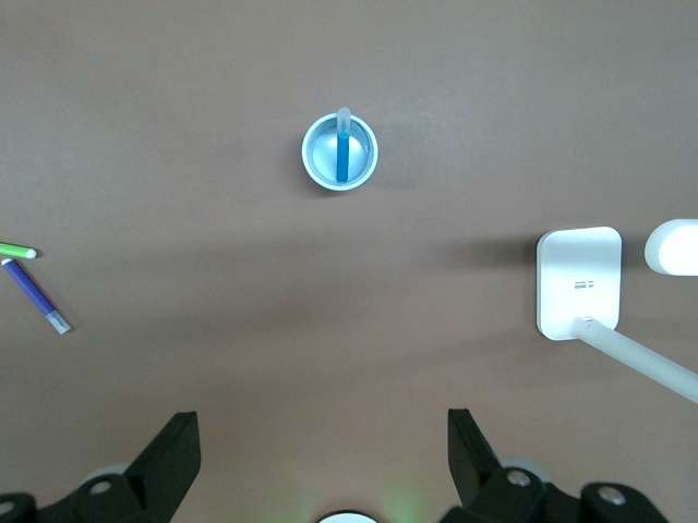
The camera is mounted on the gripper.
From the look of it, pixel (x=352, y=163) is 59.1 cm from the camera.
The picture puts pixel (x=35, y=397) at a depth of 65.6 cm.
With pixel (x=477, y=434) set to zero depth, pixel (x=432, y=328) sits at 51.7 cm.
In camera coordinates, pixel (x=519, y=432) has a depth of 68.2 cm.
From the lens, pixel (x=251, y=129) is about 58.5 cm away.
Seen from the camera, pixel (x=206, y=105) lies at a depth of 57.8 cm.
